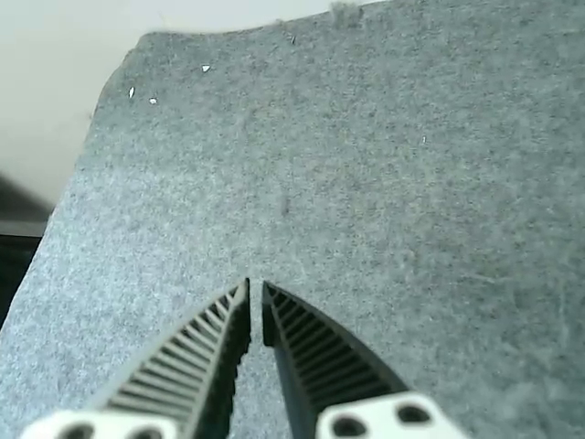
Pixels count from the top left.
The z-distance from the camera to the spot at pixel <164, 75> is sixteen inches.
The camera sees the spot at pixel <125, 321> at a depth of twelve inches.
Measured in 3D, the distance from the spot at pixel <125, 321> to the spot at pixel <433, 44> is twelve inches.
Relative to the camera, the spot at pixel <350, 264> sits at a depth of ten inches.
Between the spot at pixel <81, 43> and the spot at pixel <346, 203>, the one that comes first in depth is the spot at pixel <346, 203>.
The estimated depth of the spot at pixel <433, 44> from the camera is twelve inches.
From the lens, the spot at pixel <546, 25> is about eleven inches away.
